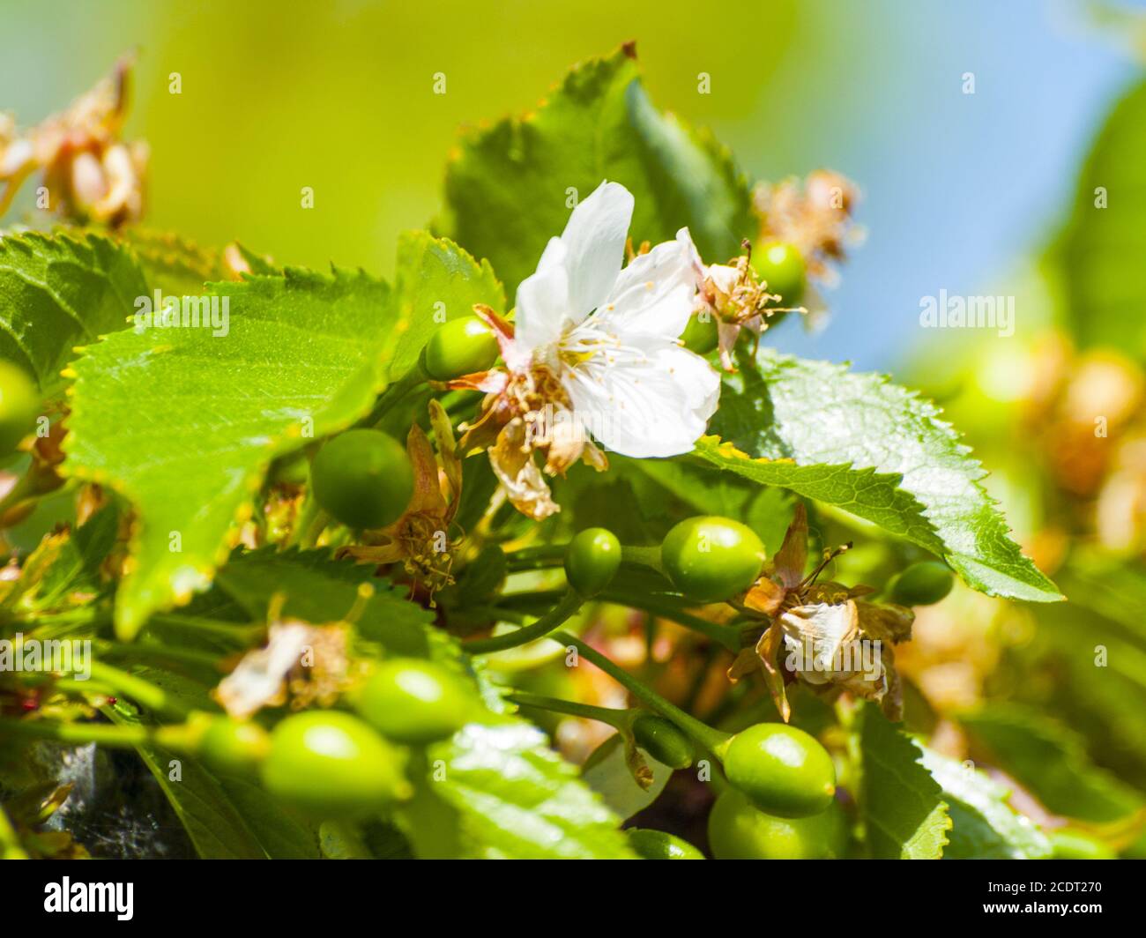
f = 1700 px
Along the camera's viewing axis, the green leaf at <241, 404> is 15 centimetres out.
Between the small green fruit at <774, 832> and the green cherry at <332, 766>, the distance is 6 centimetres.
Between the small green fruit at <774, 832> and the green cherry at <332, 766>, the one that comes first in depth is the green cherry.
